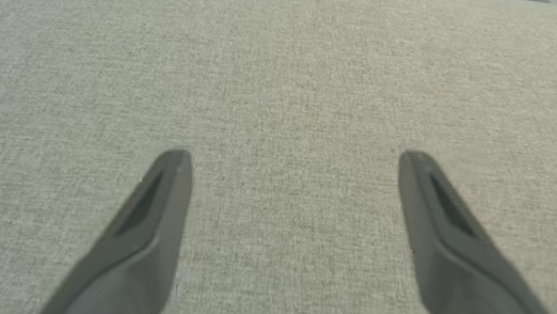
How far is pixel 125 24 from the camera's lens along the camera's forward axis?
10.48 inches

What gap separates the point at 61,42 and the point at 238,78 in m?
0.09

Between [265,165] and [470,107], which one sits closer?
[265,165]

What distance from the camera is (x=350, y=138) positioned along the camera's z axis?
0.721 feet

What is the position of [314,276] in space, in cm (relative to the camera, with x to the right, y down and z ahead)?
(1.2, 3.8, 17.1)

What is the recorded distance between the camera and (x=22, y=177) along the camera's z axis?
0.612 ft

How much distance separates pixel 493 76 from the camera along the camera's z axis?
0.27 metres

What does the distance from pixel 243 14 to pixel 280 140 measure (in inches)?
4.10

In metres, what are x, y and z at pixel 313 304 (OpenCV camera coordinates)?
(0.011, 0.046, 0.164)

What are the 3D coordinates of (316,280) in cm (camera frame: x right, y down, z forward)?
(1.3, 4.0, 17.0)

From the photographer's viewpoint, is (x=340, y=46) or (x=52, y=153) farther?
(x=340, y=46)

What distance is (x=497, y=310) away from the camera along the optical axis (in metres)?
0.07

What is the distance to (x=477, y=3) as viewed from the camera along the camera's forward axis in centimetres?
33.9

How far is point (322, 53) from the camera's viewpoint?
264 millimetres

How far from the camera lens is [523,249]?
18.9cm

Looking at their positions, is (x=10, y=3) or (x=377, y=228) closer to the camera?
(x=377, y=228)

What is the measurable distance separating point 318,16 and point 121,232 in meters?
0.23

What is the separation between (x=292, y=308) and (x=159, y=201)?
0.273ft

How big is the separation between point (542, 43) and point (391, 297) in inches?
8.35

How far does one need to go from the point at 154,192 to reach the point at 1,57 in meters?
0.18

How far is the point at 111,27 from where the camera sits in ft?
0.86
